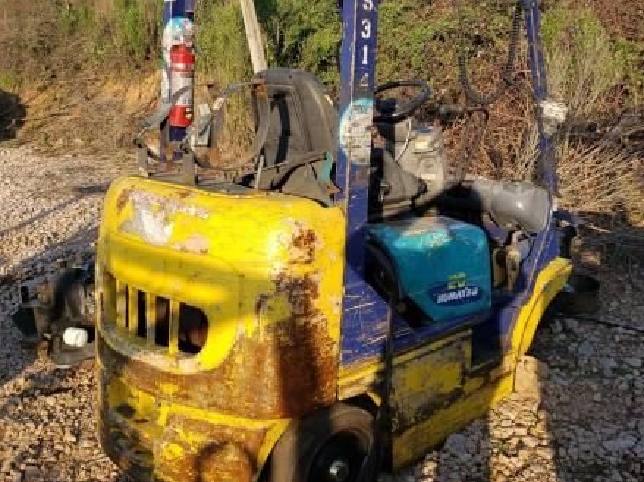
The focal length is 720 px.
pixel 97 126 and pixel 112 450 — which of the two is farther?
pixel 97 126

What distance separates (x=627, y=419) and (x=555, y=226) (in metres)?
1.00

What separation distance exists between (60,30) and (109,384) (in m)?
12.7

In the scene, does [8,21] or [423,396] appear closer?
[423,396]

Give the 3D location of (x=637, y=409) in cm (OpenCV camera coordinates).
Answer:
(155, 83, 360)

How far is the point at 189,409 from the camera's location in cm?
250

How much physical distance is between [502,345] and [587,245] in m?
2.65

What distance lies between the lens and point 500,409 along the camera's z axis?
3.51m

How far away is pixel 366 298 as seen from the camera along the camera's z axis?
8.49 feet

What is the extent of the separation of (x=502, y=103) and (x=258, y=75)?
4.45m

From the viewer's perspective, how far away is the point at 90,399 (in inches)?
141

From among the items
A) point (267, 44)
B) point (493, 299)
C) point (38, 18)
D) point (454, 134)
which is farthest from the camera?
point (38, 18)

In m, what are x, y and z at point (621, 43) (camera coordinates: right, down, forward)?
(3.18, -2.11, 7.53)

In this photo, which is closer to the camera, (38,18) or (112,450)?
(112,450)

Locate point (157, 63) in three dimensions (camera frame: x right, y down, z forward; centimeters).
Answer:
(-290, -313, 1244)

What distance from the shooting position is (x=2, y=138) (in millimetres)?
11644

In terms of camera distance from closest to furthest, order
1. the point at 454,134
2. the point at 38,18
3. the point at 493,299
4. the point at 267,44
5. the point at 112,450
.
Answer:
the point at 112,450 < the point at 493,299 < the point at 454,134 < the point at 267,44 < the point at 38,18

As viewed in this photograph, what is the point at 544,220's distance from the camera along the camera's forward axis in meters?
3.65

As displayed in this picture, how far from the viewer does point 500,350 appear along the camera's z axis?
11.0ft

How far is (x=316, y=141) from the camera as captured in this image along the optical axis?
2943mm

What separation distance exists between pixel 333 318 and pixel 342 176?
490mm

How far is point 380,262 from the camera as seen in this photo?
2.78 m

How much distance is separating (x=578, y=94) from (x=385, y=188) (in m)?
4.02
